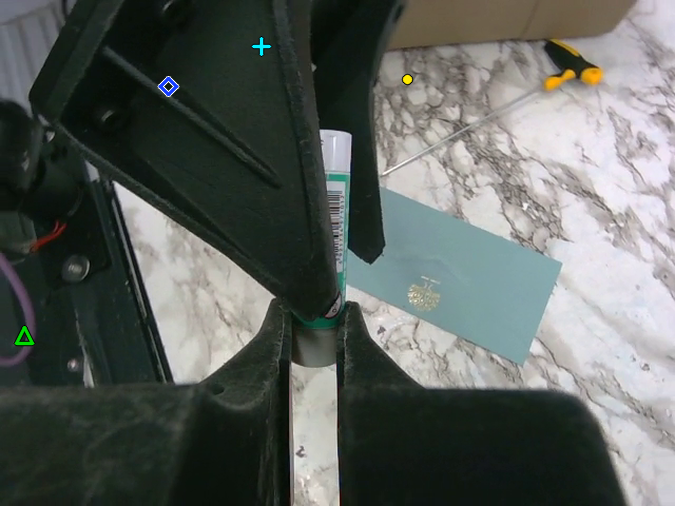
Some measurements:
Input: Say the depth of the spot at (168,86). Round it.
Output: 0.10 m
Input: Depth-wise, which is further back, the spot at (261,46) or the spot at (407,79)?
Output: the spot at (407,79)
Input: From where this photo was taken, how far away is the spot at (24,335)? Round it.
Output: 0.43 m
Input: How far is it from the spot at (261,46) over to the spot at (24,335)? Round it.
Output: 0.48 m
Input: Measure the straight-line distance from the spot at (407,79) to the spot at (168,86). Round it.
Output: 0.43 m
